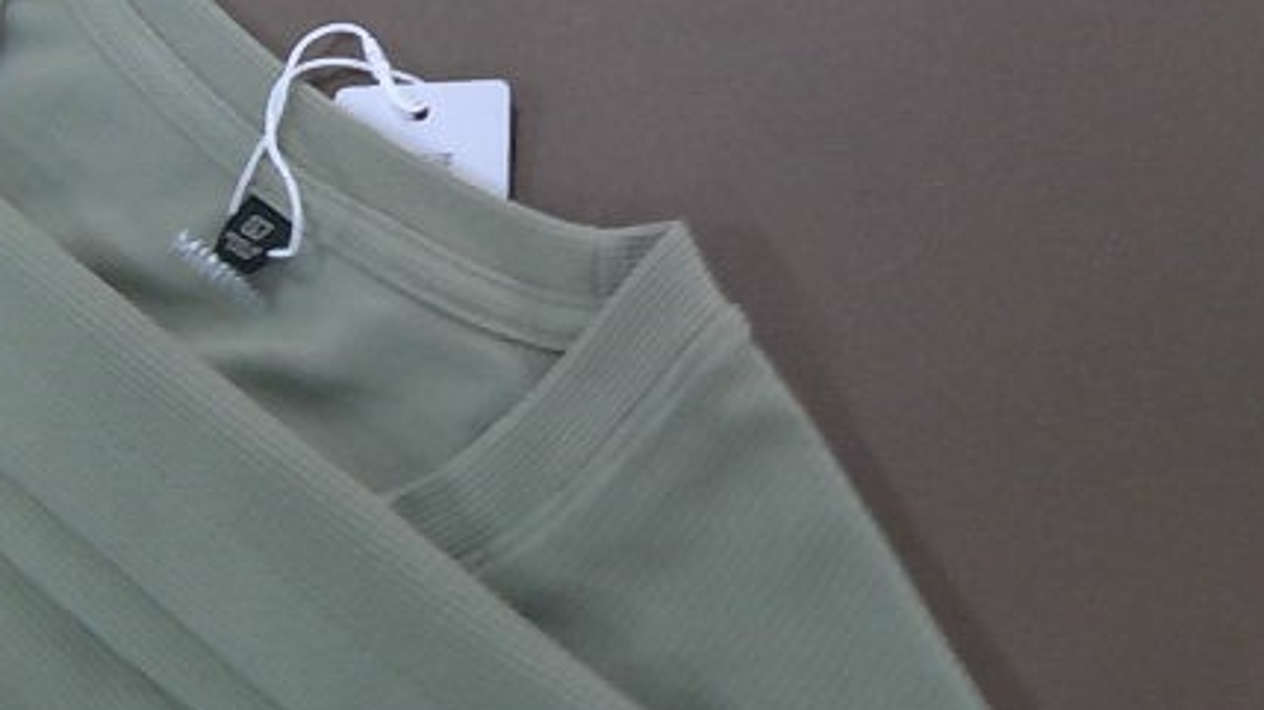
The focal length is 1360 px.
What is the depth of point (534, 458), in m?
0.269
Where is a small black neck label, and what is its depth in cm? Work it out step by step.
Pixel: (260, 228)
Edge pixels: (227, 264), (273, 211)
Size in the image = √((273 - 227)² + (264 - 211)²) = 70 px
Real size ≈ 1.5 cm
Depth = focal length × real size / size in the image = 1360 × 1.5 / 70 = 29.1 cm
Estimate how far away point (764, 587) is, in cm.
25.7
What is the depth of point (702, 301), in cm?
27.1
